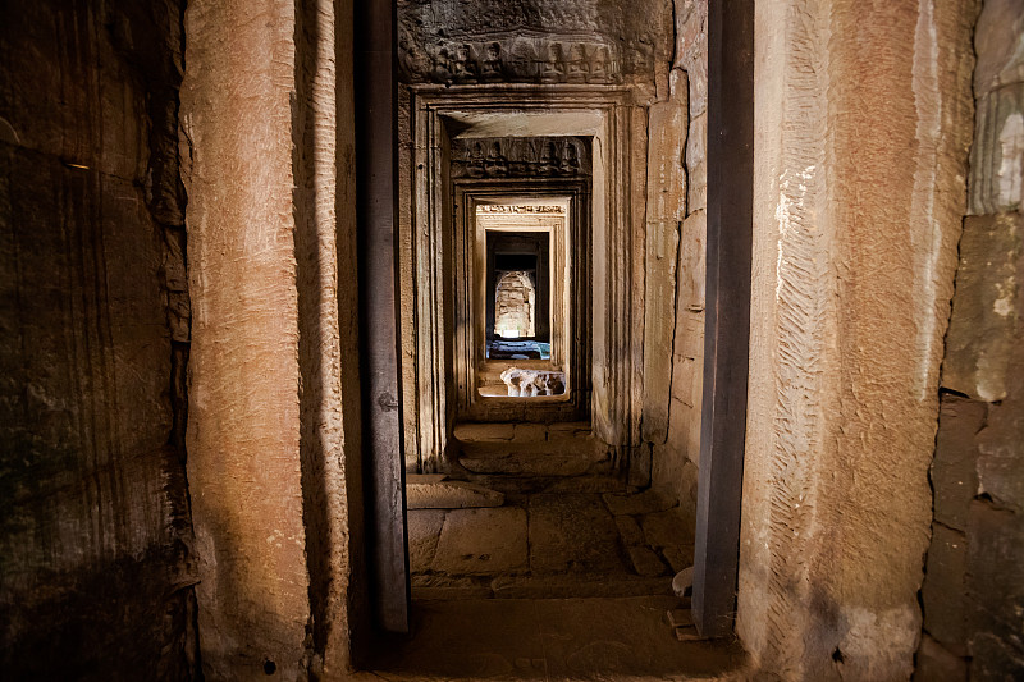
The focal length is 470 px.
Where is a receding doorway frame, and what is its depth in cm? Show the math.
Location: (606, 264)
Endpoints: (440, 467), (521, 83)
Size in pixels = √((521 - 440)² + (467 - 83)²) = 392 px
Physical size ≈ 242.4 cm
Distance = focal length × physical size / size in pixels = 470 × 242.4 / 392 = 290.6 cm
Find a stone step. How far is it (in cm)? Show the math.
Location: (535, 586)
Endpoints: (412, 586), (668, 586)
Size in pixels = 668 - 412 = 256 px
Physical size ≈ 101.1 cm
Distance = focal length × physical size / size in pixels = 470 × 101.1 / 256 = 185.6 cm
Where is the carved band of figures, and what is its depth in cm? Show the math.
Location: (515, 63)
Endpoints: (402, 60), (648, 60)
Size in pixels = 648 - 402 = 246 px
Physical size ≈ 145.5 cm
Distance = focal length × physical size / size in pixels = 470 × 145.5 / 246 = 278.0 cm
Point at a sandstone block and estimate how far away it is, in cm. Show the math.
Location: (956, 459)
Endpoints: (950, 526), (961, 398)
Size in pixels = √((961 - 950)² + (526 - 398)²) = 128 px
Physical size ≈ 31.9 cm
Distance = focal length × physical size / size in pixels = 470 × 31.9 / 128 = 117.1 cm
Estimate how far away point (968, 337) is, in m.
1.161
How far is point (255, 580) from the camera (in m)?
1.260
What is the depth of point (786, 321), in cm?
125.8
